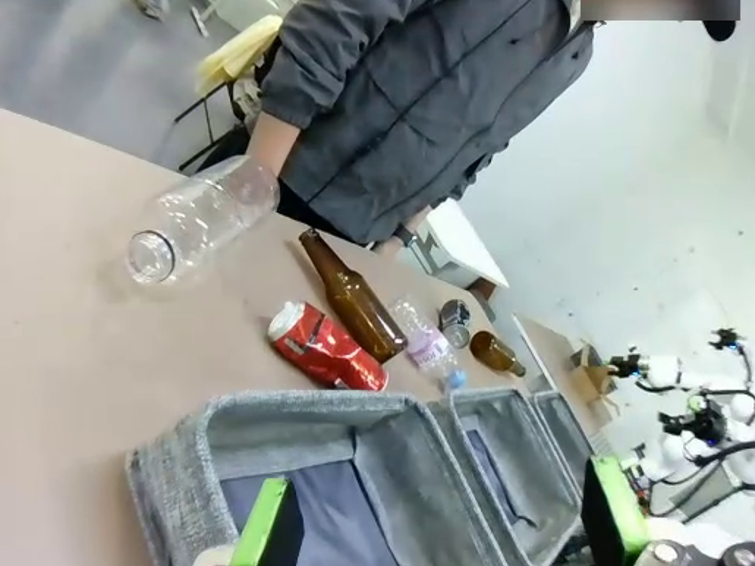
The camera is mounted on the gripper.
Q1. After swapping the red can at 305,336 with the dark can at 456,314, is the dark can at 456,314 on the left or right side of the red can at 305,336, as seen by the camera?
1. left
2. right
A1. 1. left

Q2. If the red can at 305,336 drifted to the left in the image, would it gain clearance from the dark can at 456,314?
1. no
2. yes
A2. 2. yes

